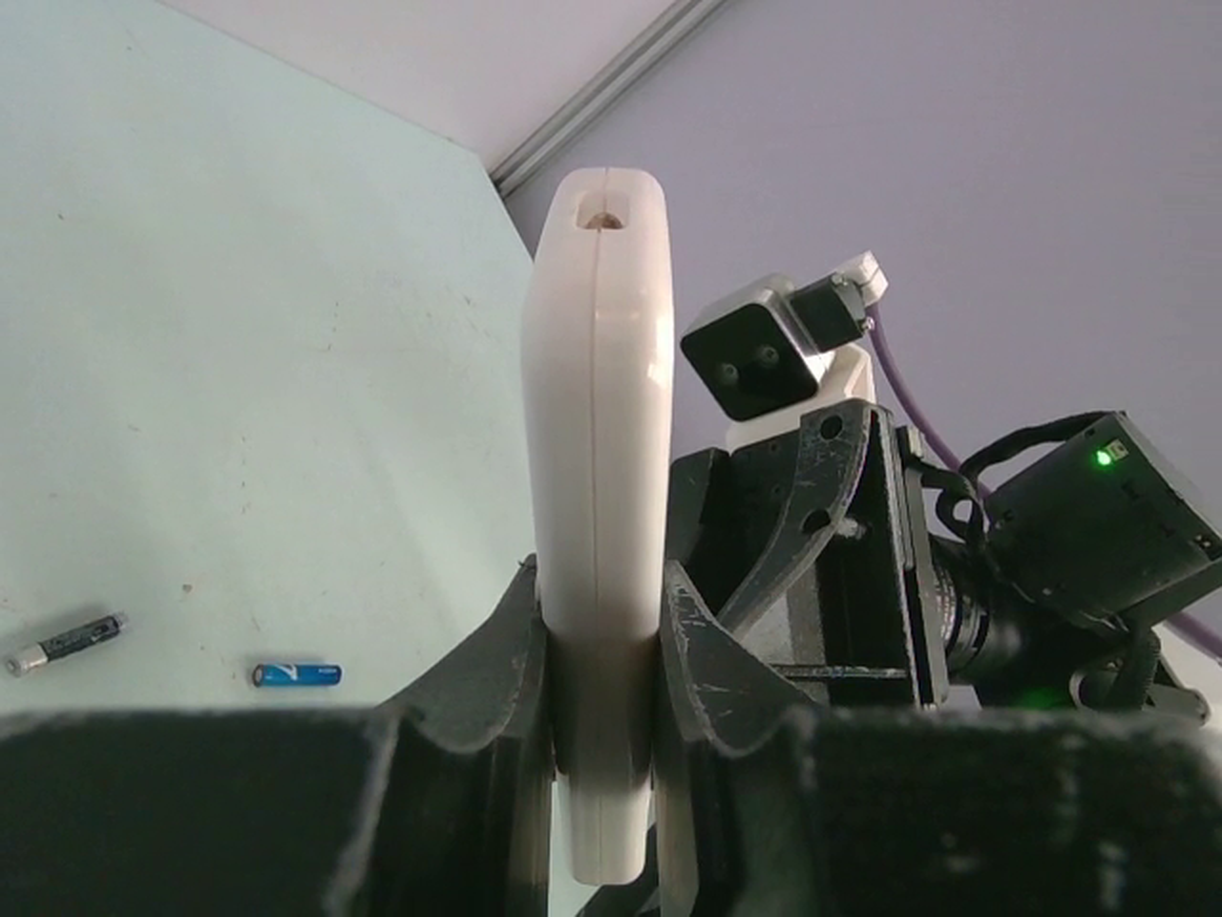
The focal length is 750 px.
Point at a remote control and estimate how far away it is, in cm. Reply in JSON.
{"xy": [602, 421], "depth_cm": 8.4}
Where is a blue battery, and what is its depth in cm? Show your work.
Pixel: (296, 673)
Endpoints: (252, 675), (340, 675)
Size in pixels = 340 - 252 = 88 px
Actual size ≈ 4.3 cm
Distance from the camera = focal length · actual size / size in pixels = 750 · 4.3 / 88 = 36.6 cm
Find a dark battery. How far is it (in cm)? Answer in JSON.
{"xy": [63, 642], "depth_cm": 29.2}
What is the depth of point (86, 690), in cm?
29.7
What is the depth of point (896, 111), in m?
0.74
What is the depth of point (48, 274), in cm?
37.3
